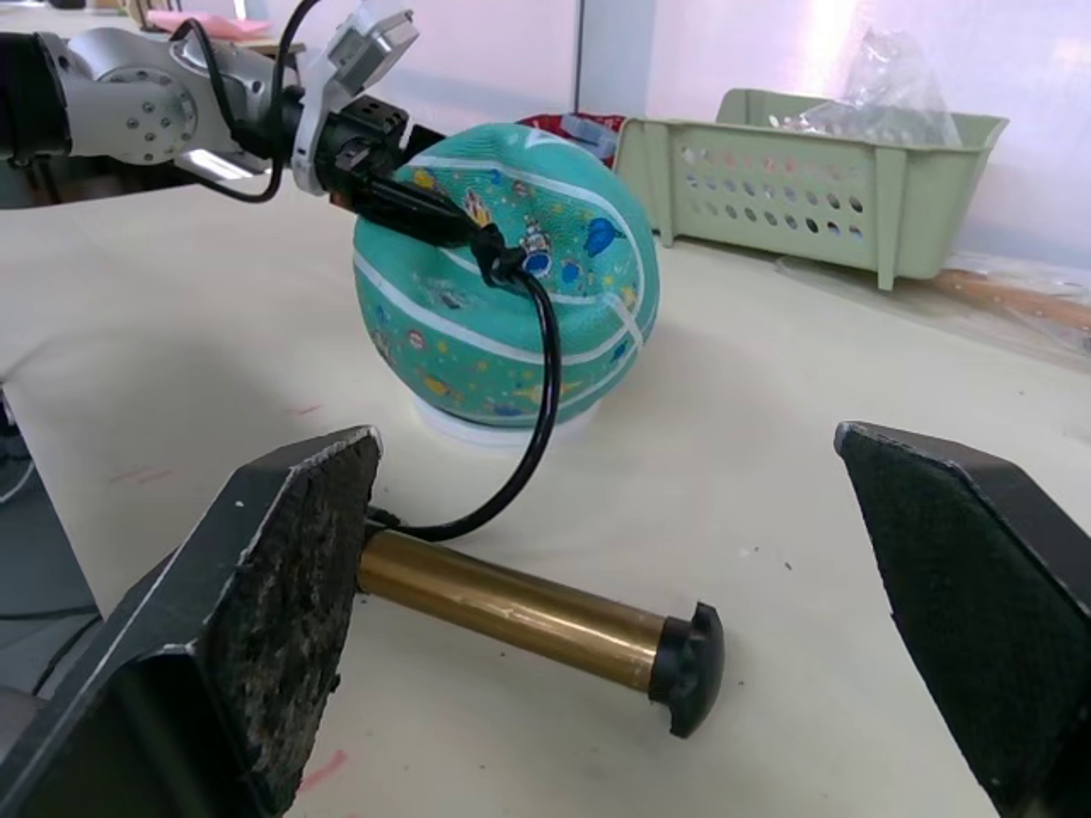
Query: Give the depth of the black end cap @ (687, 672) relative to the camera. Measure in m. No need to be exact.
Result: 0.24 m
Query: Tell me the width of the black end cap @ (687, 672) in the real world. Measure in m. No need to be exact.
Result: 0.03 m
Query: How long is the black end cap @ (687, 672), measured along its longest visible side? Measure in m. No need to be exact.
Result: 0.05 m
